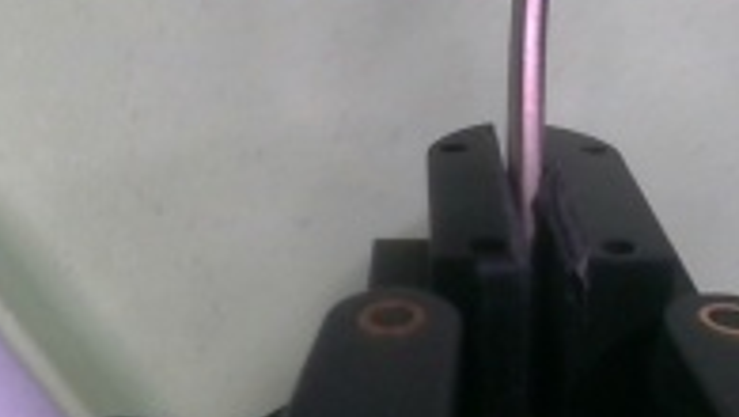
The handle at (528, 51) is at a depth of 100 mm.
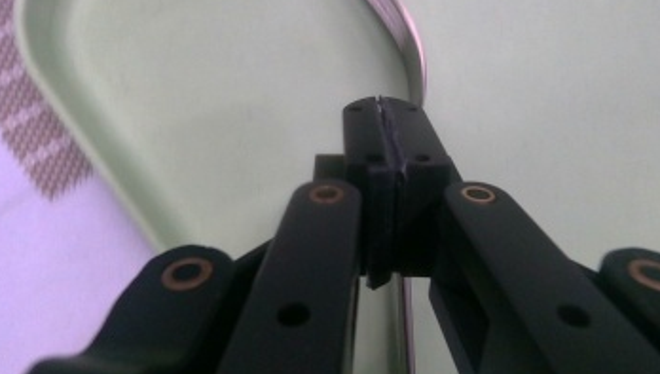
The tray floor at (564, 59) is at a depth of 142 mm.
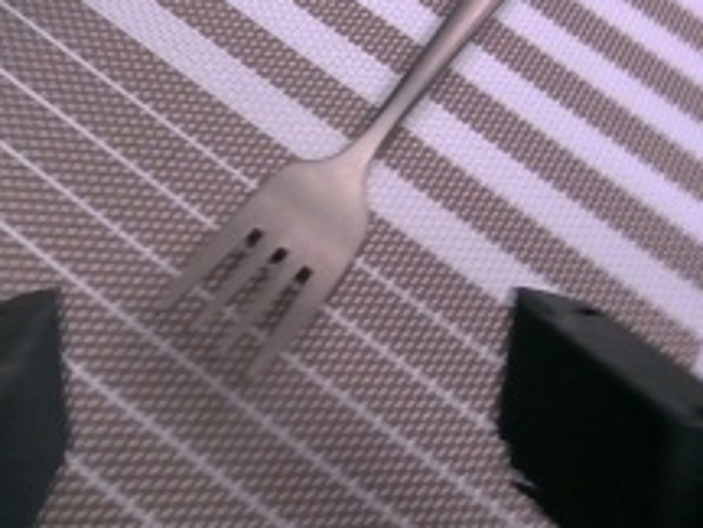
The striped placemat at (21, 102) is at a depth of 125 mm.
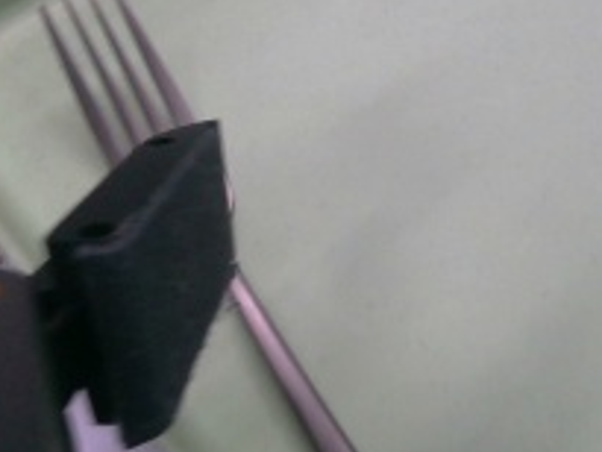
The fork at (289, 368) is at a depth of 155 mm.
